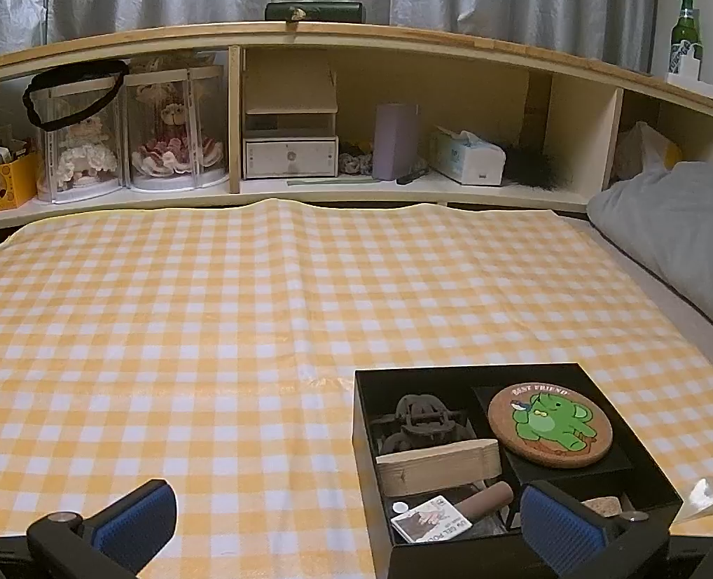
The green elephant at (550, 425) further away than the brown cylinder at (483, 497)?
yes
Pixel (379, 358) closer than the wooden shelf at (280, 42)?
yes
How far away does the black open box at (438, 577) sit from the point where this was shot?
~25.7 cm
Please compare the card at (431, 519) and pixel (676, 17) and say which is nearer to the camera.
the card at (431, 519)
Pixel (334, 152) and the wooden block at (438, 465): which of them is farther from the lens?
pixel (334, 152)
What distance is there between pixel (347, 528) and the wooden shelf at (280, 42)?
~69.5 cm
